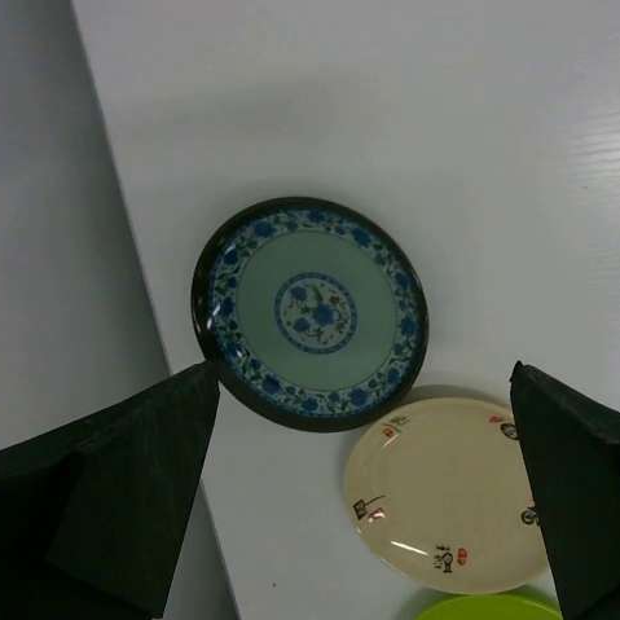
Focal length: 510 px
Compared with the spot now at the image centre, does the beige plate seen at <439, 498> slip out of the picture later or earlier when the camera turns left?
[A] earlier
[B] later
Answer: [A]
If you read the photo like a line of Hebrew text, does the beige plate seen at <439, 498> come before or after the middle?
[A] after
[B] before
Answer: [B]
